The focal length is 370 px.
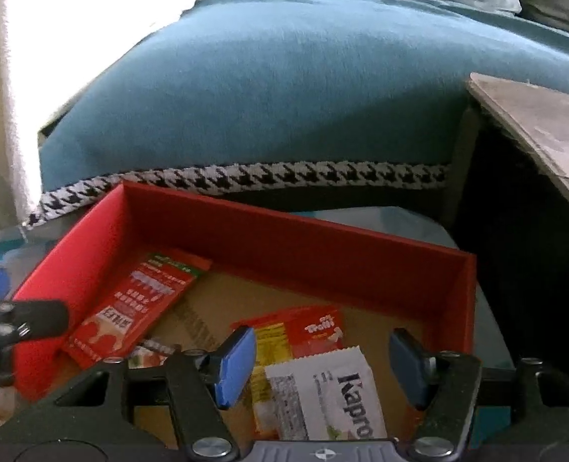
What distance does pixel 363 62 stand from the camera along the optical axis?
0.942 feet

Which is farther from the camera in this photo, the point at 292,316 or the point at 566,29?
the point at 566,29

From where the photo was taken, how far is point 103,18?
30.8 cm

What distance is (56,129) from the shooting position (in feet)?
0.93

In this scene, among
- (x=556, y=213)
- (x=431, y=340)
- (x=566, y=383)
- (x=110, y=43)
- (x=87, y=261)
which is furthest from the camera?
(x=110, y=43)

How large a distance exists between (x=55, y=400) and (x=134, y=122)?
284 mm

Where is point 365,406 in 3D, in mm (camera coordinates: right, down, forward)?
(42, 95, 181)

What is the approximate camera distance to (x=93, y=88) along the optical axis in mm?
294

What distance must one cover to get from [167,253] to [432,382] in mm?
270

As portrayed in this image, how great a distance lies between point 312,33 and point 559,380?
12.31 inches

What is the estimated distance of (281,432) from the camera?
0.18 metres

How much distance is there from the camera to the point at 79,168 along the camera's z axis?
303 millimetres

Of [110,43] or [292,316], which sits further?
[110,43]

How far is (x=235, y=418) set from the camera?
207 mm

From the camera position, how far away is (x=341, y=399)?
183mm

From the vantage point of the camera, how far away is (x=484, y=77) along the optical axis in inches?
9.88

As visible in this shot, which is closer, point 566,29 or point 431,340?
point 431,340

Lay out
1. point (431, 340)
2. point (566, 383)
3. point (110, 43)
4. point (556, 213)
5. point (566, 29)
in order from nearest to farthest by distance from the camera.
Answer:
point (566, 383), point (556, 213), point (431, 340), point (110, 43), point (566, 29)

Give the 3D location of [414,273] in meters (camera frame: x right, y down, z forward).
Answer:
(0.086, 0.028, 0.234)

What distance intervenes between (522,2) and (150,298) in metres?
1.12

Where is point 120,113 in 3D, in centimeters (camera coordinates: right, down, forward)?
(-14.8, -10.5, 29.7)

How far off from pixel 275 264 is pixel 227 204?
5.8 cm

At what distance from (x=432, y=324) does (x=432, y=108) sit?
184 millimetres
